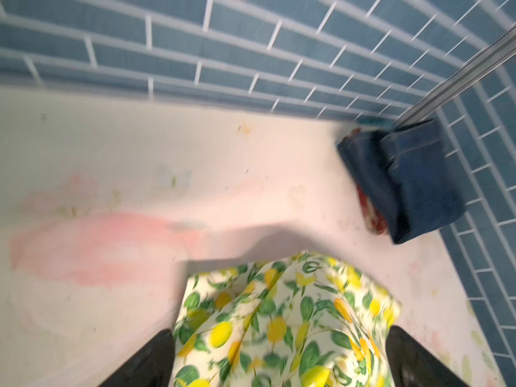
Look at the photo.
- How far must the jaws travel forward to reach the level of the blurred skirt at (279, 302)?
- Approx. 91 millimeters.
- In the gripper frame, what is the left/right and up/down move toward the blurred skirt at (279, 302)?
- Right by 2 millimeters, down by 81 millimeters.
